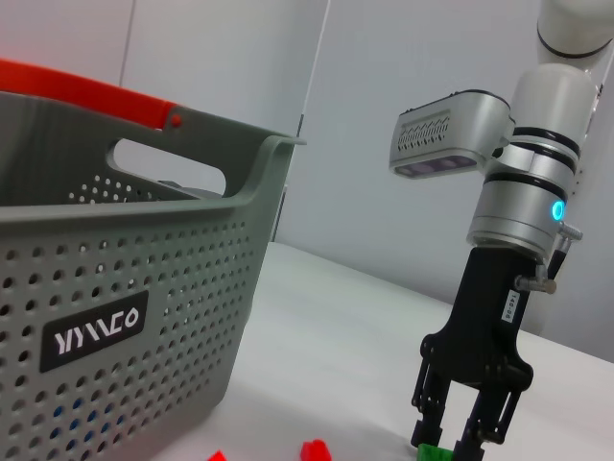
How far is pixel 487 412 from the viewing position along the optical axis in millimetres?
361

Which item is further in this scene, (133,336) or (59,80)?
(59,80)

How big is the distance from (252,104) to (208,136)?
1.149 ft

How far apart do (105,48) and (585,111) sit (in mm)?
402

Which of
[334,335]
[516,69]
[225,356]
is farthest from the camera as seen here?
[516,69]

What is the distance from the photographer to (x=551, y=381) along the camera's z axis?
2.065ft

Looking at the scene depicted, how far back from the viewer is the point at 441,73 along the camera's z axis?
0.815m

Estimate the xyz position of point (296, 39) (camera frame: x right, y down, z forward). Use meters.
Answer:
(-0.006, -0.270, 0.813)

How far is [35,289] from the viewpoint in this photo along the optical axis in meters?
0.214

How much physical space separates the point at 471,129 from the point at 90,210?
0.731ft

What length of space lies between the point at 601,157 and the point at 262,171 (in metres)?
0.610

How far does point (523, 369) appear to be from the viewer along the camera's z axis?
0.359m

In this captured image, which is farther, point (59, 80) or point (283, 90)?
point (283, 90)

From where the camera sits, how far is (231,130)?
423 mm

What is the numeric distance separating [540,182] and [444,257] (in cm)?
49.7

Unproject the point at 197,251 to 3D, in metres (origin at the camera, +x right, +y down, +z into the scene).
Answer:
(-0.053, 0.009, 0.301)

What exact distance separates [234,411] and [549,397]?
1.115ft

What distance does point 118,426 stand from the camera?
0.285 m

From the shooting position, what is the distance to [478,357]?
363 millimetres

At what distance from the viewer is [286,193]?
930 mm

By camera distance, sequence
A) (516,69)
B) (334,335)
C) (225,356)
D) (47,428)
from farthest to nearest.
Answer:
(516,69) → (334,335) → (225,356) → (47,428)

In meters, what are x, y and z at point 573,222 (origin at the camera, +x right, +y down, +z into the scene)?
(0.367, -0.017, 0.794)

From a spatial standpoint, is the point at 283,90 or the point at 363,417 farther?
the point at 283,90
